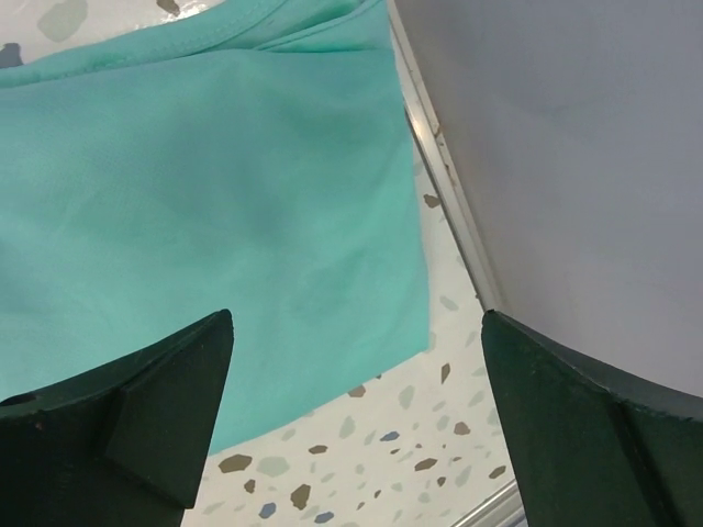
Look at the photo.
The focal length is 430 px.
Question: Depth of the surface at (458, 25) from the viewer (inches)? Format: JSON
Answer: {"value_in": 8.1}

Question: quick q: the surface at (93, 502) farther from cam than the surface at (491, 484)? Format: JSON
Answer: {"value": false}

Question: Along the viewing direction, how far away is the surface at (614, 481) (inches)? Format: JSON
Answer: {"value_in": 2.8}

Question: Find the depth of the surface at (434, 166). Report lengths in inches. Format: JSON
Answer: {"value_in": 10.1}

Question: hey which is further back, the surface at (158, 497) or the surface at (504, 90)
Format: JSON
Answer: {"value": "surface at (504, 90)"}

